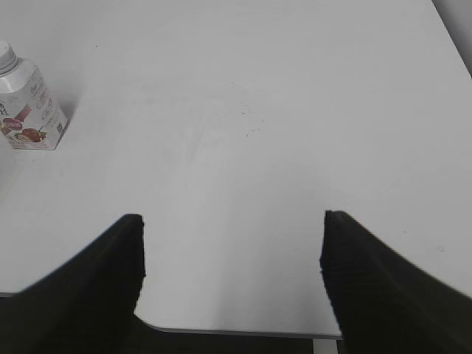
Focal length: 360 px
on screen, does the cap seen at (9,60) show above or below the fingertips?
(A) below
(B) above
(B) above

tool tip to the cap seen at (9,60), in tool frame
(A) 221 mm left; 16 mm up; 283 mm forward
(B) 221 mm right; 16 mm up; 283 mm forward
(A) 221 mm left; 16 mm up; 283 mm forward

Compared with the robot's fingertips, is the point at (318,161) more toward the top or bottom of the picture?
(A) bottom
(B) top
(B) top

